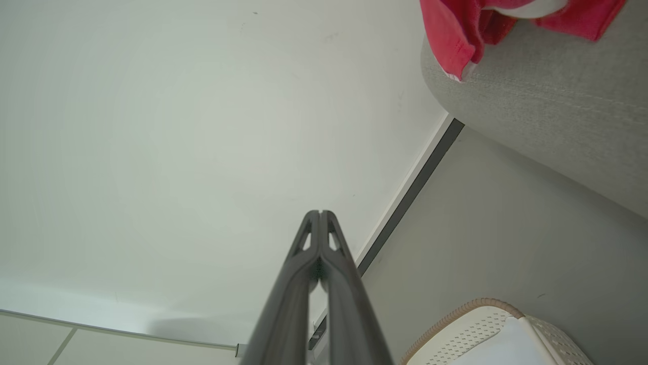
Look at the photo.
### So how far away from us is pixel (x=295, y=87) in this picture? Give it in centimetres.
57.2

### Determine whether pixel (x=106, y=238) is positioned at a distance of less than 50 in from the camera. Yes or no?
yes

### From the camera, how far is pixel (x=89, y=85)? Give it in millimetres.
522

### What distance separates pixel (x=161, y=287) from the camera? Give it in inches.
34.4

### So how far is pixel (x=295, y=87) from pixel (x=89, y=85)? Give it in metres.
0.454

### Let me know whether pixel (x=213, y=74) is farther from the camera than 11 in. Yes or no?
yes

